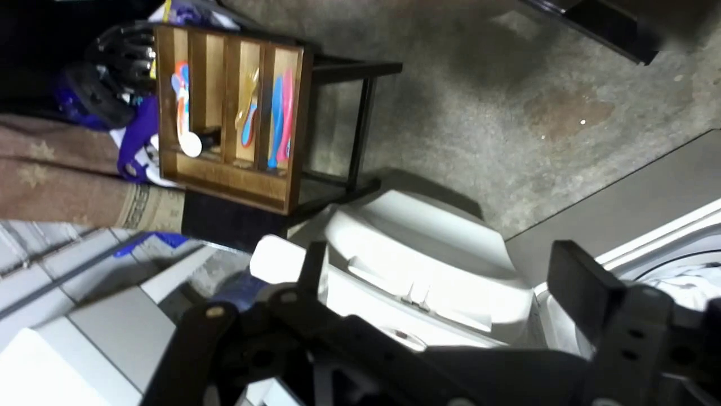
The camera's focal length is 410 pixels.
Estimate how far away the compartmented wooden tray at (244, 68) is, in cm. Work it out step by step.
Actual size ≈ 30.8 cm
Opposite edges: (218, 196), (235, 33)
Apparent size = √((235 − 218)² + (196 − 33)²) = 164 px
Depth = focal length × actual size ÷ apparent size = 410 × 30.8 ÷ 164 = 77.0 cm
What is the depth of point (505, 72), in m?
1.350
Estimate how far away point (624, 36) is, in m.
1.161
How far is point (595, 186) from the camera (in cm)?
140.2
